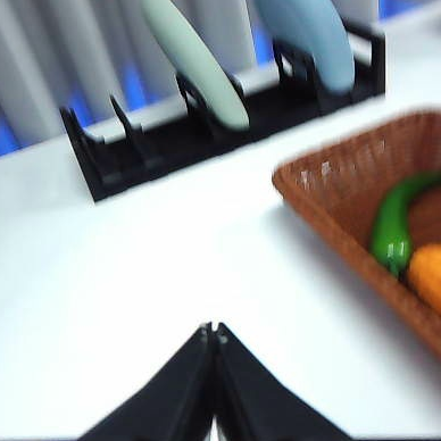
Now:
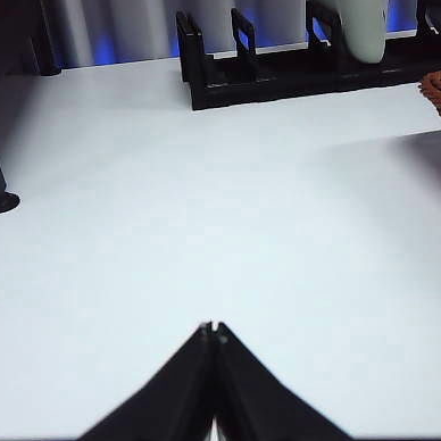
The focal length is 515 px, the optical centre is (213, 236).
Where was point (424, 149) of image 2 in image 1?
[290, 220]
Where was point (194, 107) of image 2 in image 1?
[95, 198]
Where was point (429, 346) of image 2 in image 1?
hidden
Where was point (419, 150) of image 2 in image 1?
[287, 221]
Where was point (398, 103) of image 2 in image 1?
[270, 162]
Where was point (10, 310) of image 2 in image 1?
out of view
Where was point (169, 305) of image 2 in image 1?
hidden
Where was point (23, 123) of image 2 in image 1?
out of view
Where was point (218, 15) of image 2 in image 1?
[101, 85]
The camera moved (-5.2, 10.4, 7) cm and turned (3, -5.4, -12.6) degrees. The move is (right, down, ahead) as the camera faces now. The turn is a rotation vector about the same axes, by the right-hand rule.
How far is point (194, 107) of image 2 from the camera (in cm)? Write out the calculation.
In image 1: (95, 198)
Lens distortion: small
Corrected for the turn = (95, 198) rotated by (-3, 5.4, 12.6) degrees = (153, 206)
Shift in y = 206 - 107 = 99 px
Pixels from centre = 206 - 236 = -30 px
Depth = (focal length · move down - pixels from centre · move ahead) / shift = (515 · 10.4 - (-30) · 7) / 99 = (5356 - (-210)) / 99 = 5566 / 99 = 56.2 cm
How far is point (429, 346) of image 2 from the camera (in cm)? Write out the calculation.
In image 1: hidden, so can't triangulate
Estimated depth ≈ 26.0 cm
